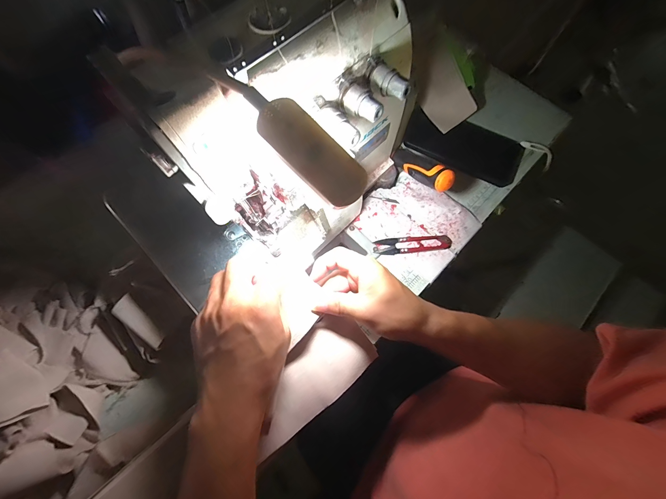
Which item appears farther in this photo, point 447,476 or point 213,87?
point 447,476

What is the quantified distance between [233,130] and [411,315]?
202 millimetres

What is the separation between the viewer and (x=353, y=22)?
0.22m

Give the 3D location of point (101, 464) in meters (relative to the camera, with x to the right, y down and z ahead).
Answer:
(-0.230, 0.213, 0.284)

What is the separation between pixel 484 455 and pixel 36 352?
44.6cm

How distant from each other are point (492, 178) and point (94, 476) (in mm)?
604

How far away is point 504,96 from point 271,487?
1126 mm

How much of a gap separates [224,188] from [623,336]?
0.36 metres

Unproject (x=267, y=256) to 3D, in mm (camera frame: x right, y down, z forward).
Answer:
(-64, 7, 278)

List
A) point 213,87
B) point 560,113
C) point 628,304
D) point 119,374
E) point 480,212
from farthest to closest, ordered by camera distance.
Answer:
point 628,304 → point 560,113 → point 480,212 → point 119,374 → point 213,87

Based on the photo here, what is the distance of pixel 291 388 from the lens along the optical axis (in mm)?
264

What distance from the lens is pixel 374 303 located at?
0.25m

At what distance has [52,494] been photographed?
29.4 centimetres

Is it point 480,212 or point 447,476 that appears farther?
point 480,212

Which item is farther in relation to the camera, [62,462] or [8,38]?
[8,38]

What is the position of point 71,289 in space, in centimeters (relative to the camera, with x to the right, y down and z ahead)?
(-32.3, 4.9, 35.3)

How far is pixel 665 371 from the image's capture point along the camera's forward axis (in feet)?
0.69

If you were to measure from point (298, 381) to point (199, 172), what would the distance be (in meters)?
0.20

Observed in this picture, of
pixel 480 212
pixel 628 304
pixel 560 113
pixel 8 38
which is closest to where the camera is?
pixel 480 212

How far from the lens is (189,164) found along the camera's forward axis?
0.613 feet

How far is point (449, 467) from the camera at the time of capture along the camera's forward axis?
27.2 cm

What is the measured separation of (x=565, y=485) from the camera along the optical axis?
19.5 cm

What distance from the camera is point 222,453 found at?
0.19 meters
